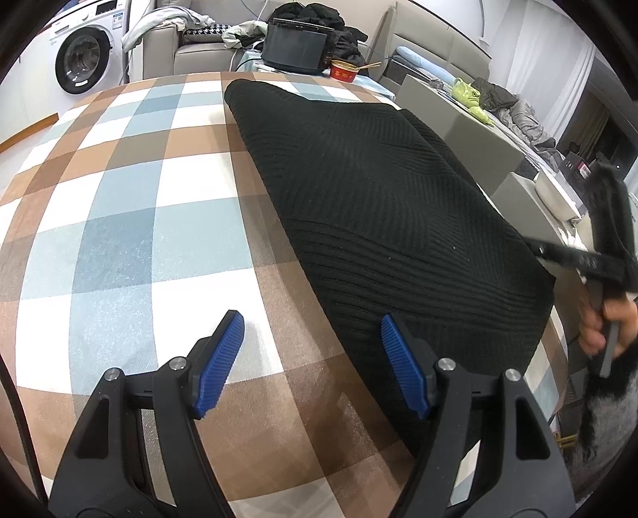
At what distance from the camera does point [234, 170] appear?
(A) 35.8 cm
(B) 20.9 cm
(B) 20.9 cm
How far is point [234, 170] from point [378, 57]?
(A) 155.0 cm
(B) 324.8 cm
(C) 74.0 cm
(B) 324.8 cm
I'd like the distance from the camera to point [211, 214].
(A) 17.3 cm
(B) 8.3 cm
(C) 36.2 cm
(A) 17.3 cm
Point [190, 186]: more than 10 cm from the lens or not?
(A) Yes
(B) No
(A) Yes
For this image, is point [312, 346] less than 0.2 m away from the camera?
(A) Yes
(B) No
(A) Yes
